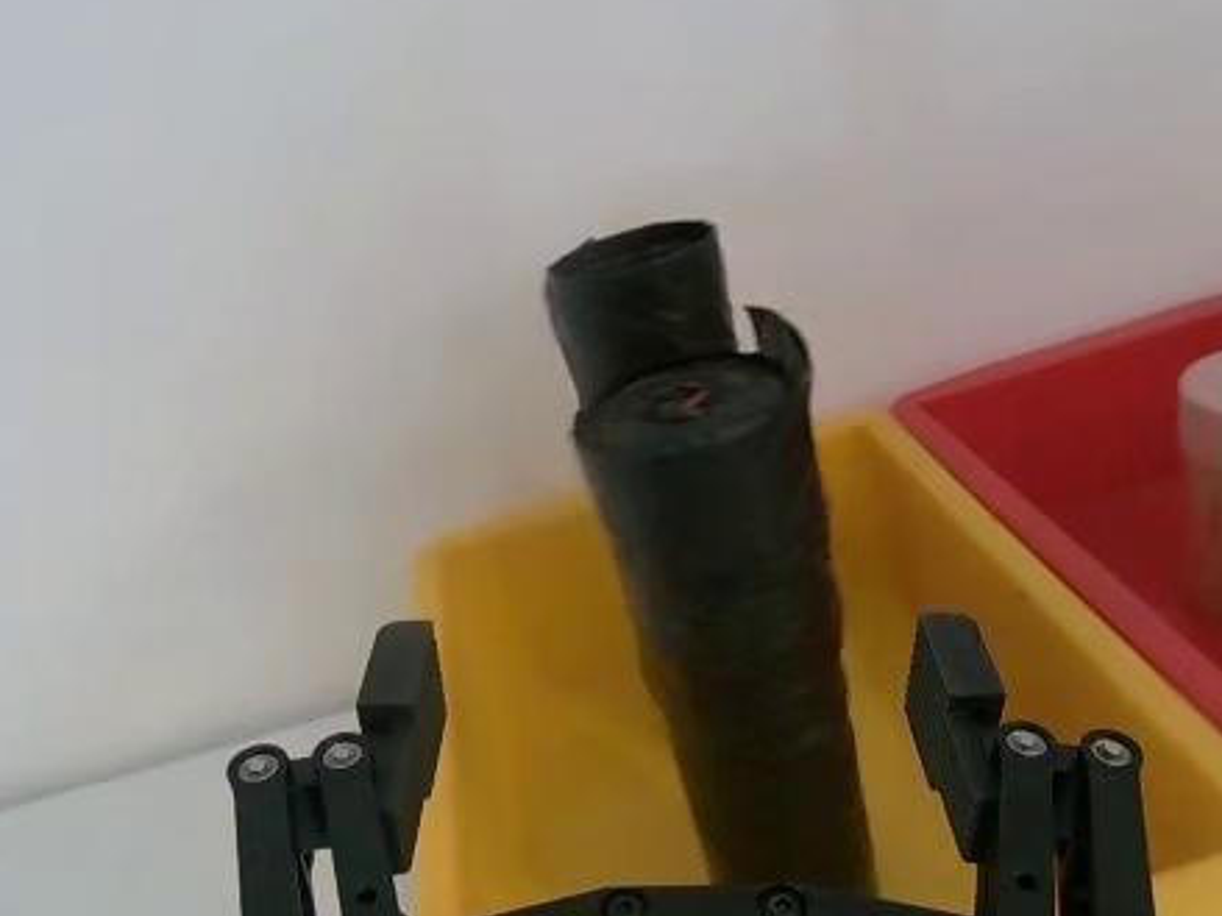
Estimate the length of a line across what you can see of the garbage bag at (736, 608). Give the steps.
True size ≈ 4.3 cm
Edges: (634, 622), (838, 596)
Size in pixels = √((838 - 634)² + (622 - 596)²) = 206 px
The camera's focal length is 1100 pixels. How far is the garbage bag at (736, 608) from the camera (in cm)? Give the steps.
Depth = focal length · true size / size in pixels = 1100 · 4.3 / 206 = 23.0 cm
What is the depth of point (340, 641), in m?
0.458
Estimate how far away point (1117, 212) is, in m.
0.411
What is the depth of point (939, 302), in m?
0.411
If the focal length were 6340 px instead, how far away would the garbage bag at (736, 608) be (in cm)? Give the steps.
Depth = focal length · true size / size in pixels = 6340 · 4.3 / 206 = 132.3 cm
